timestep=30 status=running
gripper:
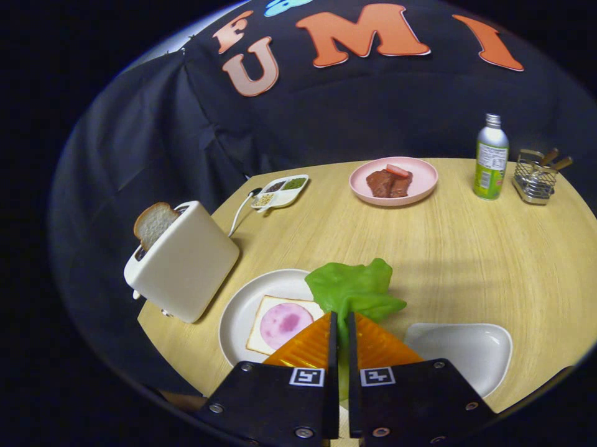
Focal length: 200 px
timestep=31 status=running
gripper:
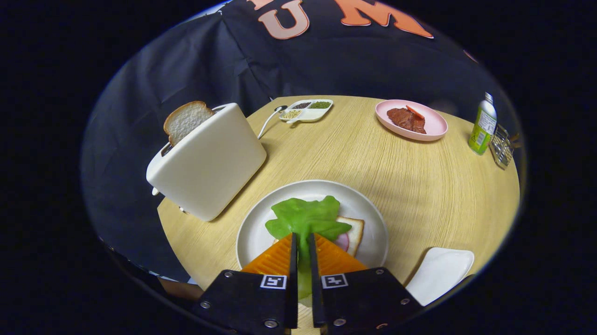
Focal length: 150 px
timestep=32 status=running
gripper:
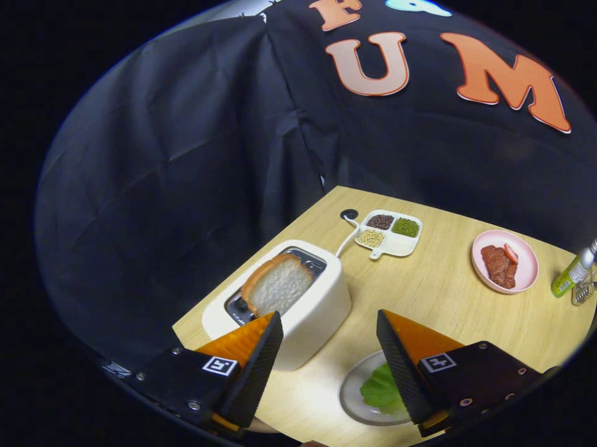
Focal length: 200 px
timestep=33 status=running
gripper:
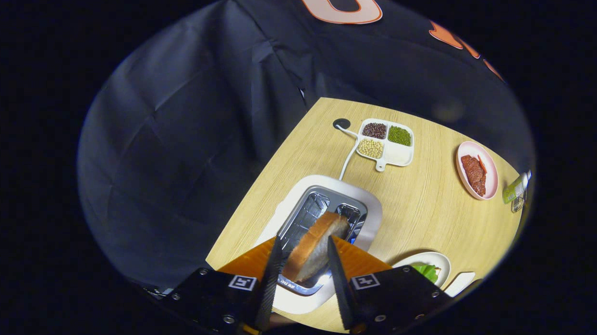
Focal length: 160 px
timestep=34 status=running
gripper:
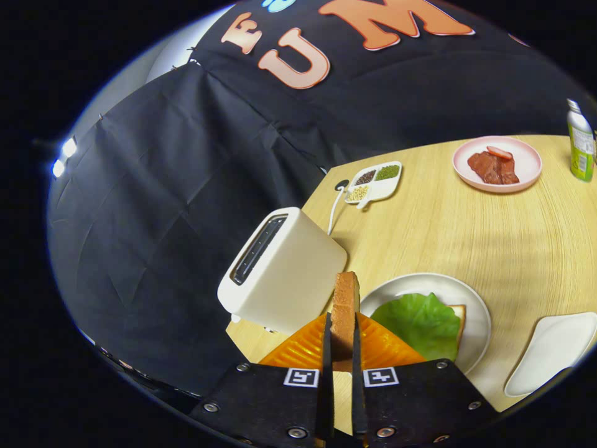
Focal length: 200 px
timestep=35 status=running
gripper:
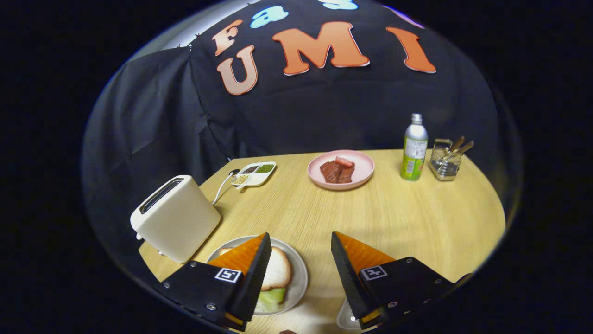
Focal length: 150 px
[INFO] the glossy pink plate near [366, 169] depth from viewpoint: 0.423 m
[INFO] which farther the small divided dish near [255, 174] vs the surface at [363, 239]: The small divided dish near [255, 174]
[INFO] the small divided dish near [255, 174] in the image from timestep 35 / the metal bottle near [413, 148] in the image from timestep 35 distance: 0.512 m
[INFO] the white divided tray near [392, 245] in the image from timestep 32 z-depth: 0.447 m
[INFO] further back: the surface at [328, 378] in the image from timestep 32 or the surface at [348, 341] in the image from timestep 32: The surface at [348, 341] in the image from timestep 32
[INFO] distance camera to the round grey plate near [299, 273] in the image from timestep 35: 0.189 m
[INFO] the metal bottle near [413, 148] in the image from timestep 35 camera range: 0.280 m
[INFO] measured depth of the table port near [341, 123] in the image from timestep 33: 0.486 m
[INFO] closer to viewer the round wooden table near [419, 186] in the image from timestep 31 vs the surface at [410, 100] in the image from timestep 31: The round wooden table near [419, 186] in the image from timestep 31
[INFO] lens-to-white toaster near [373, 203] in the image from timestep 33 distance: 0.165 m
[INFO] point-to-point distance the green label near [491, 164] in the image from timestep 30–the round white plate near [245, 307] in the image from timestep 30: 0.500 m
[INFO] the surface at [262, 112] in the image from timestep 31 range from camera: 0.605 m
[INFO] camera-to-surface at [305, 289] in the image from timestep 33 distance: 0.124 m
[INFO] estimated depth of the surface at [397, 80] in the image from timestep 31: 0.397 m
